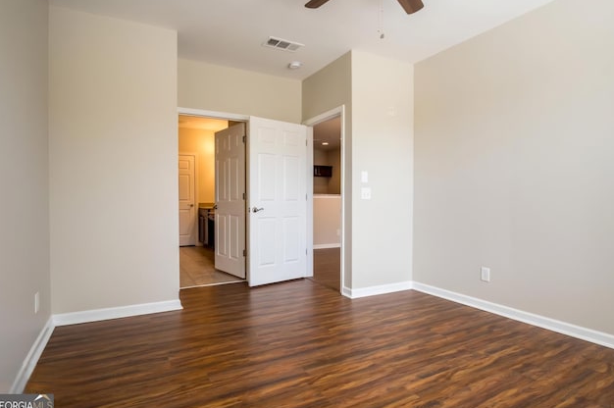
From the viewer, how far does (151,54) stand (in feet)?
10.4

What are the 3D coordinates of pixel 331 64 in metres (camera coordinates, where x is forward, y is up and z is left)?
(4.04, 1.66, -0.29)

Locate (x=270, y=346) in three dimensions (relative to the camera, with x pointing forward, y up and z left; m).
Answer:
(2.45, -1.04, 0.27)

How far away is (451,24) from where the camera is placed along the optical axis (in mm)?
3131

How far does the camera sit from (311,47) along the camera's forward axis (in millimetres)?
3632

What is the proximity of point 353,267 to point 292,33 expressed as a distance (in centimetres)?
247

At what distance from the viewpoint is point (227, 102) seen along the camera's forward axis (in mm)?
4158

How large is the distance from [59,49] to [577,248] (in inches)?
177

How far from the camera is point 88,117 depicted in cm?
292

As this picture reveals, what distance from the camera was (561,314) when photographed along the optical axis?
2.72 m

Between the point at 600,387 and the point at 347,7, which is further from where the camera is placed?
the point at 347,7

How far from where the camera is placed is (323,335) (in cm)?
265

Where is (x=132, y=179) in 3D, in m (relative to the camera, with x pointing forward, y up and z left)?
(3.08, 0.22, 1.59)

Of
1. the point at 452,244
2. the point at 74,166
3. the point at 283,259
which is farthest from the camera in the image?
the point at 283,259

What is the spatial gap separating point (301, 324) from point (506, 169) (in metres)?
2.31

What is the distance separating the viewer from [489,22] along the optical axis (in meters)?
3.08

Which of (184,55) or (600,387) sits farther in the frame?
(184,55)

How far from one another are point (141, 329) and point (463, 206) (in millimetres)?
3219

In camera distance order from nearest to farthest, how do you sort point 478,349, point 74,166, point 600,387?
1. point 600,387
2. point 478,349
3. point 74,166

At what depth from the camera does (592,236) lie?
2.54 metres

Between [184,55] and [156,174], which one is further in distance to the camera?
[184,55]

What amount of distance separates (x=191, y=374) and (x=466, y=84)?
139 inches

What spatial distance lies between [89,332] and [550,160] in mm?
3978
